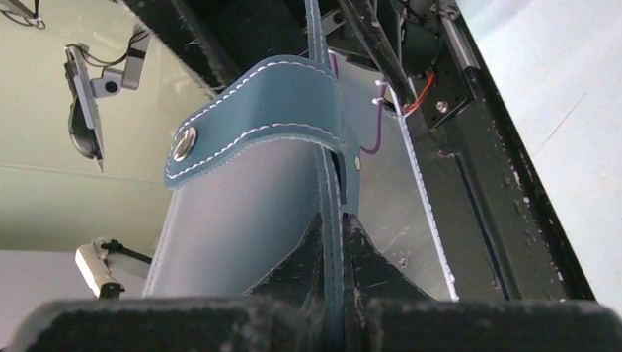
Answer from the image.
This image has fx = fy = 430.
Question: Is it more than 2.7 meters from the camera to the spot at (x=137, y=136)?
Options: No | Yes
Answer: No

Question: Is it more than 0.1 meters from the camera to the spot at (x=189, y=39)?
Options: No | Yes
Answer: Yes

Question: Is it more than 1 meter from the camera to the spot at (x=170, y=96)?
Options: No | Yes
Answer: Yes

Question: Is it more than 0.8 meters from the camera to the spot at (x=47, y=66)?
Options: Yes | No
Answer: Yes

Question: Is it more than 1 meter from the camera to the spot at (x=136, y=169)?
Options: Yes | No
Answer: Yes

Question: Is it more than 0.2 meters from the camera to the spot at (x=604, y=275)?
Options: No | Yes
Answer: Yes

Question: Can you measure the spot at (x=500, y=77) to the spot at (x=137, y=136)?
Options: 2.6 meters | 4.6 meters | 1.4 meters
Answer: 1.4 meters

